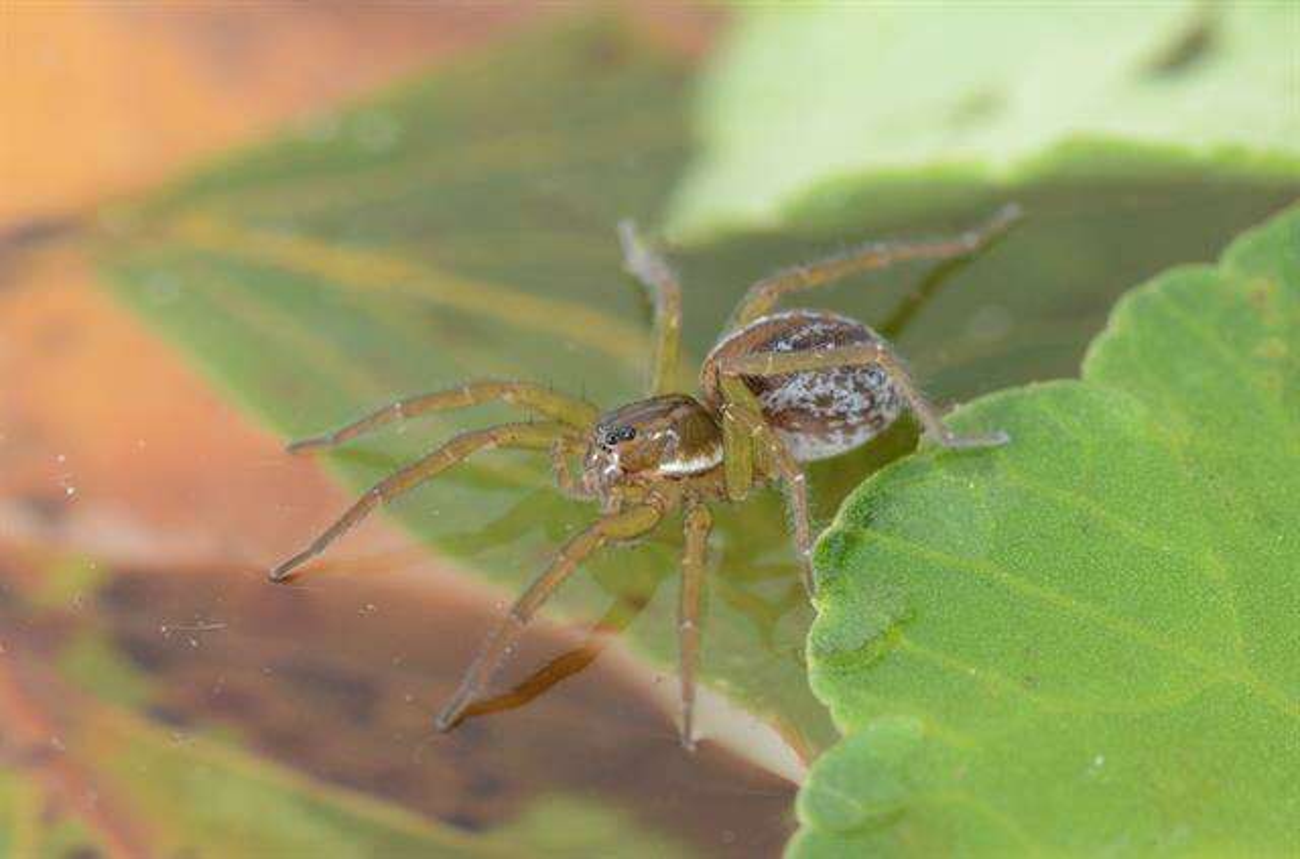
Input: Depth estimate for the brown spider located at (685, 437), please. No need to be exact.
Output: 0.11 metres
Input: How far away does pixel (778, 220) sit from the point where this was shot? No need to be exact.
Output: 0.12 metres
Input: What distance separates pixel (1156, 84) from the brown spider located at (685, 437)? No need to be exact.
Output: 0.03 metres
Input: Tell me how far into the scene pixel (1073, 230) sits, measured from the camera. No need to be exact.
Output: 0.11 metres
